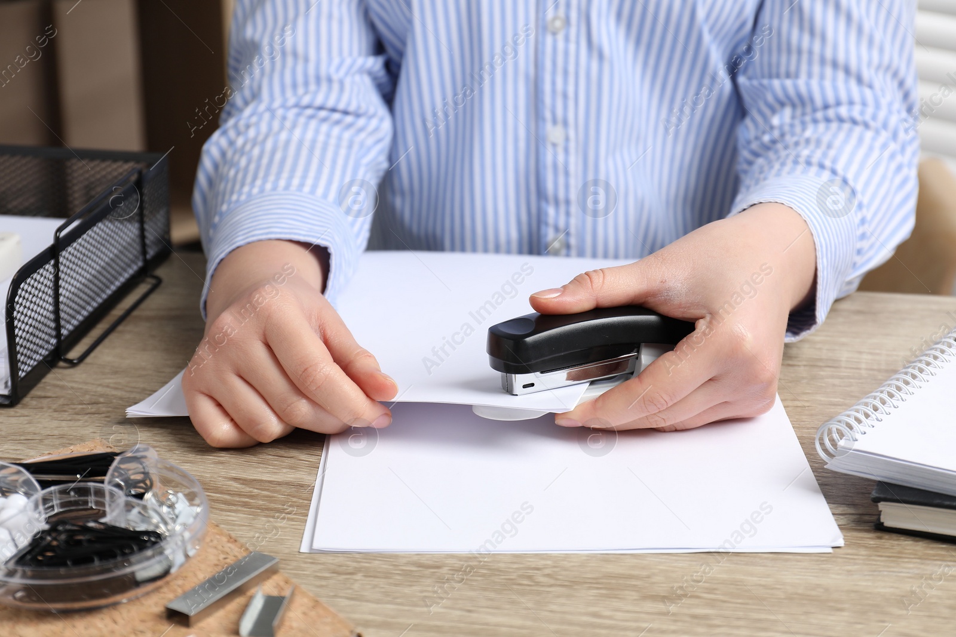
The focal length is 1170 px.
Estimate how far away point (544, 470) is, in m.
0.529
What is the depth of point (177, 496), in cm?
49.2
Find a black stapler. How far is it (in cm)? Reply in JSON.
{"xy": [576, 345], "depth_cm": 53.9}
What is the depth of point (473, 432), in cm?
55.9
